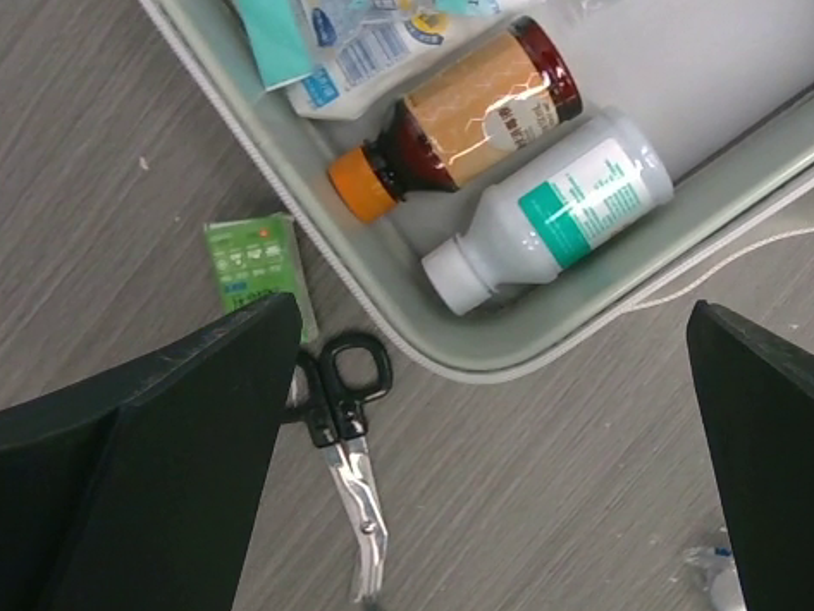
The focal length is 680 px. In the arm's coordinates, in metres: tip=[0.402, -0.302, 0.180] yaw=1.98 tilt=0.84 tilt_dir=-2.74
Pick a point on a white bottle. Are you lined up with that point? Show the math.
White bottle: pixel (541, 221)
Where the gripper would land, going straight down: (489, 264)
Offset right in the picture ~ 0.018 m
Offset up in the picture ~ 0.017 m
Picture right, in the arm's axes = (cos(yaw), sin(yaw)) = (cos(1.98), sin(1.98)) = (-0.398, 0.917)
Picture up, in the arm's axes = (-sin(yaw), cos(yaw)) = (-0.917, -0.398)
Move = offset right * picture right + offset up * picture up = 0.018 * (-0.398, 0.917) + 0.017 * (-0.917, -0.398) = (-0.023, 0.010) m
Target = tip + move = (0.402, -0.302) + (-0.023, 0.010) = (0.379, -0.292) m
Length of the move = sqrt((-0.023)**2 + 0.010**2) = 0.025 m
Lined up (within 0.02 m)? 0.025 >= 0.02, so no
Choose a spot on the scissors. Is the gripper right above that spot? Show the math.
Scissors: pixel (326, 401)
Where the gripper would land, going straight down: (489, 264)
Offset right in the picture ~ -0.074 m
Offset up in the picture ~ -0.068 m
Picture right, in the arm's axes = (cos(yaw), sin(yaw)) = (cos(1.98), sin(1.98)) = (-0.398, 0.917)
Picture up, in the arm's axes = (-sin(yaw), cos(yaw)) = (-0.917, -0.398)
Move = offset right * picture right + offset up * picture up = -0.074 * (-0.398, 0.917) + (-0.068) * (-0.917, -0.398) = (0.092, -0.041) m
Target = tip + move = (0.402, -0.302) + (0.092, -0.041) = (0.494, -0.343) m
Length of the move = sqrt(0.092**2 + (-0.041)**2) = 0.101 m
Lined up (within 0.02 m)? 0.101 >= 0.02, so no
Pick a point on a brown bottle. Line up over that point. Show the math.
Brown bottle: pixel (484, 109)
Where the gripper would land, going straight down: (489, 264)
Offset right in the picture ~ -0.003 m
Offset up in the picture ~ 0.059 m
Picture right, in the arm's axes = (cos(yaw), sin(yaw)) = (cos(1.98), sin(1.98)) = (-0.398, 0.917)
Picture up, in the arm's axes = (-sin(yaw), cos(yaw)) = (-0.917, -0.398)
Move = offset right * picture right + offset up * picture up = -0.003 * (-0.398, 0.917) + 0.059 * (-0.917, -0.398) = (-0.053, -0.026) m
Target = tip + move = (0.402, -0.302) + (-0.053, -0.026) = (0.349, -0.328) m
Length of the move = sqrt((-0.053)**2 + (-0.026)**2) = 0.059 m
Lined up before moving (within 0.02 m)? 0.059 >= 0.02, so no
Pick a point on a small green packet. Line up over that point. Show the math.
Small green packet: pixel (253, 252)
Where the gripper would land, going straight down: (489, 264)
Offset right in the picture ~ -0.100 m
Offset up in the picture ~ 0.002 m
Picture right, in the arm's axes = (cos(yaw), sin(yaw)) = (cos(1.98), sin(1.98)) = (-0.398, 0.917)
Picture up, in the arm's axes = (-sin(yaw), cos(yaw)) = (-0.917, -0.398)
Move = offset right * picture right + offset up * picture up = -0.100 * (-0.398, 0.917) + 0.002 * (-0.917, -0.398) = (0.038, -0.092) m
Target = tip + move = (0.402, -0.302) + (0.038, -0.092) = (0.440, -0.394) m
Length of the move = sqrt(0.038**2 + (-0.092)**2) = 0.100 m
Lined up before moving (within 0.02 m)? 0.100 >= 0.02, so no
